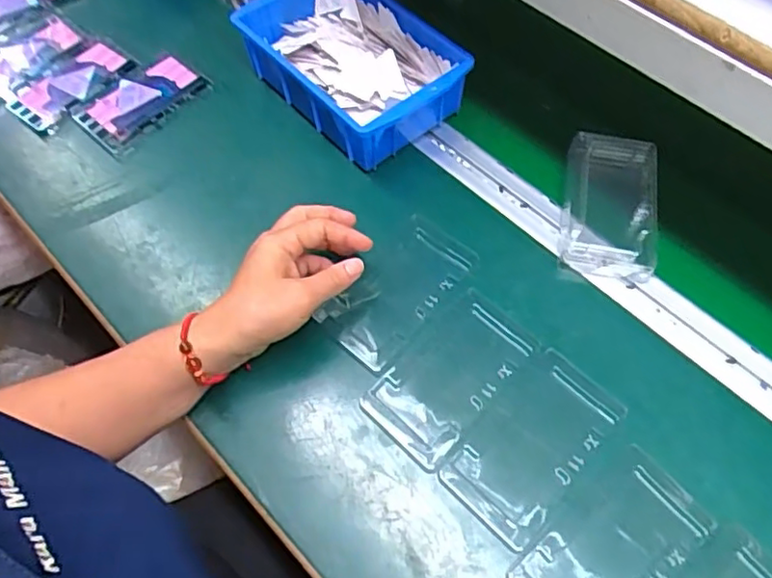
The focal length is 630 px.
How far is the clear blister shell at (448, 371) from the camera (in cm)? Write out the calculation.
Endpoints: (500, 312), (393, 440)
Real size ≈ 12.5 cm
Size in the image = √((500 − 393)² + (440 − 312)²) = 167 px
Depth = focal length × real size / size in the image = 630 × 12.5 / 167 = 47.2 cm
